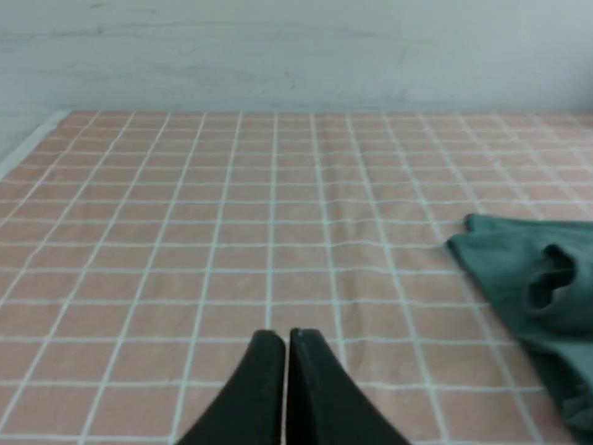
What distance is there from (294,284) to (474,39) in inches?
18.91

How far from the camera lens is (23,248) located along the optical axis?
1.454 feet

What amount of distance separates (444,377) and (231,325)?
5.39 inches

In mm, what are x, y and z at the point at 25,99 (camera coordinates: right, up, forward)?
(-370, 168, 756)

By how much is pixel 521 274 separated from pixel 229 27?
0.484 metres

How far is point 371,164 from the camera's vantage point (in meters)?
0.603

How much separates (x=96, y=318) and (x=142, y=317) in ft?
0.102

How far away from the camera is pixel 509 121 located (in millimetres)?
728

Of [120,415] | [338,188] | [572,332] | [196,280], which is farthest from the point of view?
[338,188]

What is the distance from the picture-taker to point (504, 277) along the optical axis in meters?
0.410

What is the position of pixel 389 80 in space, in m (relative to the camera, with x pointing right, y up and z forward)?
(0.123, 0.189, 0.752)

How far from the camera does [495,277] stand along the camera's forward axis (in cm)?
41.0

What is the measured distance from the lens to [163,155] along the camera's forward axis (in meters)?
0.614

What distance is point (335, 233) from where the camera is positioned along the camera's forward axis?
1.555 ft

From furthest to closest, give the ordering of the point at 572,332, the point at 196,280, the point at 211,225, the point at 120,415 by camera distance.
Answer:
the point at 211,225
the point at 196,280
the point at 572,332
the point at 120,415

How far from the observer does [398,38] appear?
2.377 feet

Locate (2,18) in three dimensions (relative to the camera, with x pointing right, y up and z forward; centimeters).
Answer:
(-37.3, 25.8, 70.1)

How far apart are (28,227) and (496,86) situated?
0.601m

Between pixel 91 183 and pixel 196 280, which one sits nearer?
pixel 196 280

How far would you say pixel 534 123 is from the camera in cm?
72.0

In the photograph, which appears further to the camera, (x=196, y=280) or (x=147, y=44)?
(x=147, y=44)

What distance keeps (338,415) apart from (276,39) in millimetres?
696

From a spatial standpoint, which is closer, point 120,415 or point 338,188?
point 120,415
